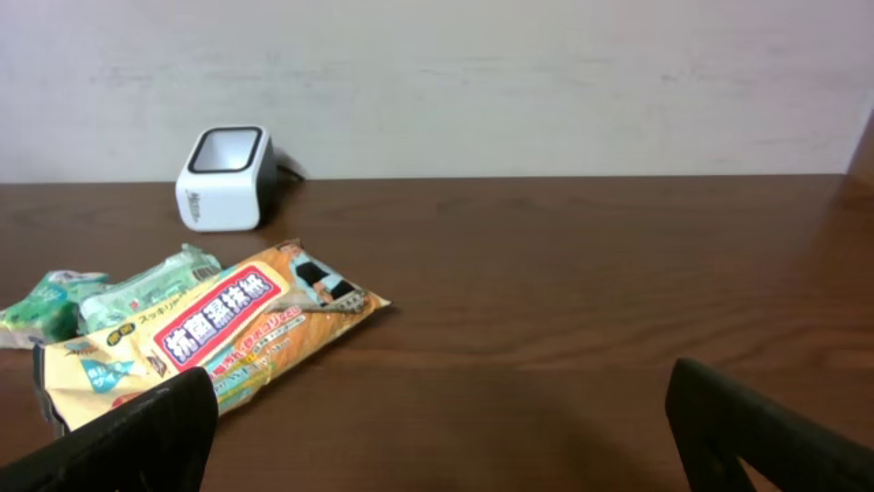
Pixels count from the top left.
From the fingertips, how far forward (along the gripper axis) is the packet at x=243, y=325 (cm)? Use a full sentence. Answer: Along the tool axis, the packet at x=243, y=325 sits beyond the tool tip by 17.6 centimetres.
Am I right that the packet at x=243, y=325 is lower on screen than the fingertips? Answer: No.
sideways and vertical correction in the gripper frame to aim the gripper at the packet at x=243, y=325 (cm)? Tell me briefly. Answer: Go 12.9 centimetres left and 10.3 centimetres down.
